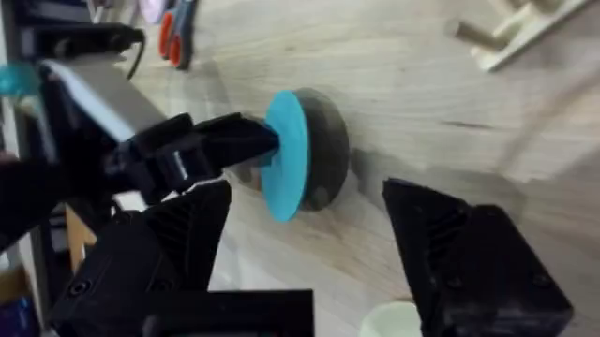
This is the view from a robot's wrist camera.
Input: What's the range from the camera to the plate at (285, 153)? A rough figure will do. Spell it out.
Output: Thirty centimetres
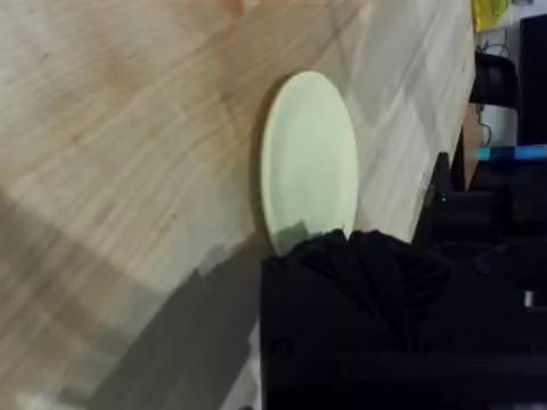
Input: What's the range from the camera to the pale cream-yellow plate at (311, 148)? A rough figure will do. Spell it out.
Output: Twenty-three centimetres
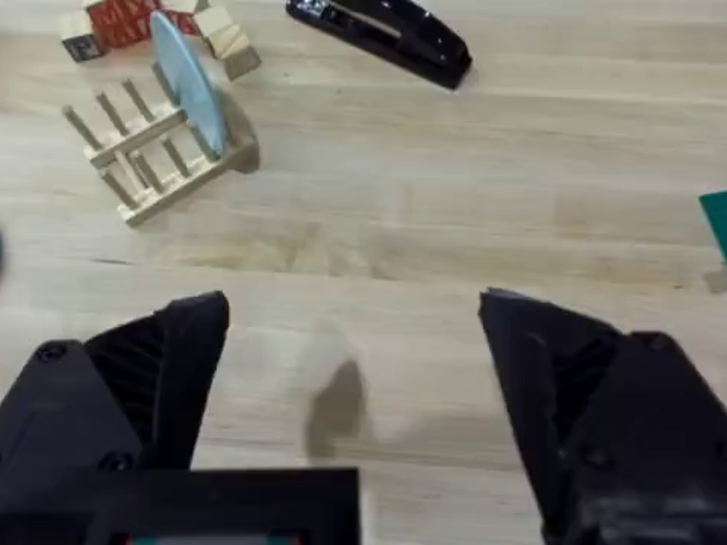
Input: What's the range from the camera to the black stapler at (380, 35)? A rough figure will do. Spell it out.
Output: Fifty centimetres
